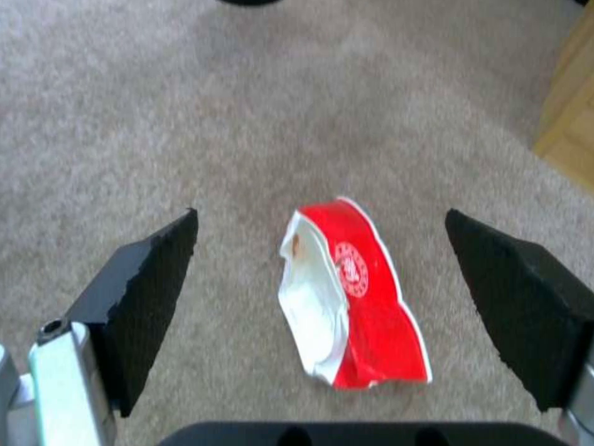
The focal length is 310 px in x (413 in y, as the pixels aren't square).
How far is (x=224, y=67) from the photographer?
0.42 m

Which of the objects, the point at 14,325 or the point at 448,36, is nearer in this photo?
the point at 14,325

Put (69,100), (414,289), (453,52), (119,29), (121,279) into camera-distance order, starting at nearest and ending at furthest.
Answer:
(121,279) < (414,289) < (69,100) < (119,29) < (453,52)

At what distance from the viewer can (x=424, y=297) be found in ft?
0.97

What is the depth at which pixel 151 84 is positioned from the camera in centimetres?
37.8

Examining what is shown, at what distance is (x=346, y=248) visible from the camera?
0.27 m

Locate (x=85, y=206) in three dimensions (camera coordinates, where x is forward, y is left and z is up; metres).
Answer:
(0.288, 0.200, 0.011)

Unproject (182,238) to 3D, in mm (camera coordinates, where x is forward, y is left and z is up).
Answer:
(107, 40, -4)

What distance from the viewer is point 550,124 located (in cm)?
41.5

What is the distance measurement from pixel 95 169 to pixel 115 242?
74 millimetres

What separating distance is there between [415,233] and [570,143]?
0.855ft

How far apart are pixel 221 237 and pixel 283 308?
0.08m

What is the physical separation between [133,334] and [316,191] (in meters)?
0.27

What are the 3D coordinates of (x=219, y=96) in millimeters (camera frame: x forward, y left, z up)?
(388, 98, 120)

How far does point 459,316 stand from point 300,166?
0.660 feet

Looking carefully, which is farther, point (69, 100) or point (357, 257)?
point (69, 100)

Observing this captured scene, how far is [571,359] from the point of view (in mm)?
71

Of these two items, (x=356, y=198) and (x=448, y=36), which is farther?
(x=448, y=36)

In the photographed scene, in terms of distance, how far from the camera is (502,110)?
0.47 m

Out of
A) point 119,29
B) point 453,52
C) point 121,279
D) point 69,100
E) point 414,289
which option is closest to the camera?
point 121,279

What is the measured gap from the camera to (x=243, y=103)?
1.268 feet

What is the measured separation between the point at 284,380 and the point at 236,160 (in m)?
0.18

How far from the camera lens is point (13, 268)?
0.25 meters
